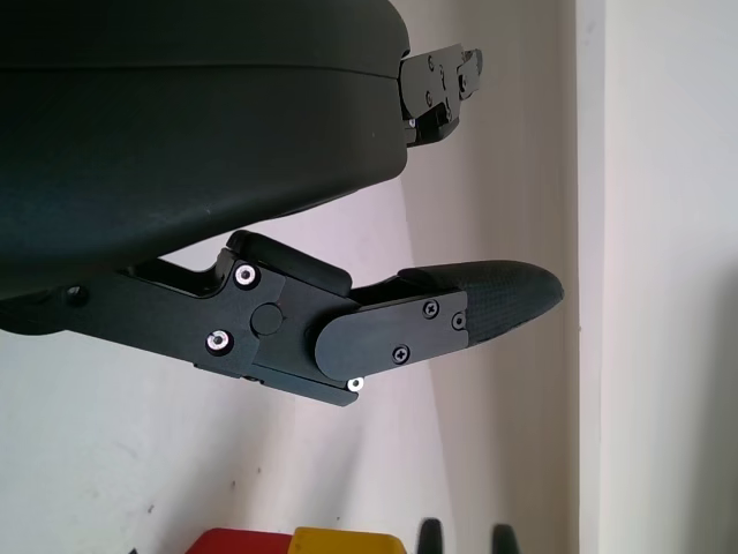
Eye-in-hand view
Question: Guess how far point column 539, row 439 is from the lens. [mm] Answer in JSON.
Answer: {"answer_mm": 428}

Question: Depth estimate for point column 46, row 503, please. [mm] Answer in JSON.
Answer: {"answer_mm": 127}

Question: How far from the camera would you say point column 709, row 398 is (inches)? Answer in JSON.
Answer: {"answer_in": 15.4}

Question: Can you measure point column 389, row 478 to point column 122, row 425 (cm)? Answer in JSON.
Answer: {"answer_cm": 23.7}

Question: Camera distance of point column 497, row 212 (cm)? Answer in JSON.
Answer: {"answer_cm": 36.4}

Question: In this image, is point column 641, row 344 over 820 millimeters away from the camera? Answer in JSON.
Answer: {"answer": false}

